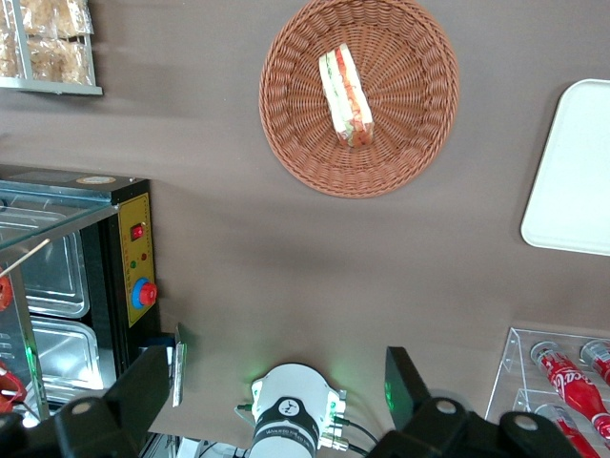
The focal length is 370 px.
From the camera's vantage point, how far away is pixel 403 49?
555 mm

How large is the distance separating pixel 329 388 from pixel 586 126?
642 mm

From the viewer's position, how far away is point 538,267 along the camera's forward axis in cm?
64.7

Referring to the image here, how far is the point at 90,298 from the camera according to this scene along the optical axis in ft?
2.116

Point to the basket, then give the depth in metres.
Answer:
(287, 134), 0.604 metres

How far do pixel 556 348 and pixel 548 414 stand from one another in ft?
0.394

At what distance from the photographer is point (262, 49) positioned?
59.0 cm

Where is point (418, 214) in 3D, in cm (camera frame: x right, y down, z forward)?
(19.4, -3.5, 64.4)

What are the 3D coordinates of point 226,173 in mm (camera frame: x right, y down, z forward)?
(-146, -109, 664)

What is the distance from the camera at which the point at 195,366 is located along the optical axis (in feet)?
2.688

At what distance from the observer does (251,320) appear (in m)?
0.760

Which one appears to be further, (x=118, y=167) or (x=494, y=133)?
(x=118, y=167)

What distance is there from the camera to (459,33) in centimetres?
54.8

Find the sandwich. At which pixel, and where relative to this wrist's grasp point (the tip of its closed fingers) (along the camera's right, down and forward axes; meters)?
(345,95), offset (0.064, -0.242, 0.344)

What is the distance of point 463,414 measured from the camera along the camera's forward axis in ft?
0.331

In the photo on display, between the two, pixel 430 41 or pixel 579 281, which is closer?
pixel 430 41

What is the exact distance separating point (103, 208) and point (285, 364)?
1.481 feet

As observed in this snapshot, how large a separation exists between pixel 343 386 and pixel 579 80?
0.685 meters

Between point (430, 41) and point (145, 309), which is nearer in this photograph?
point (430, 41)
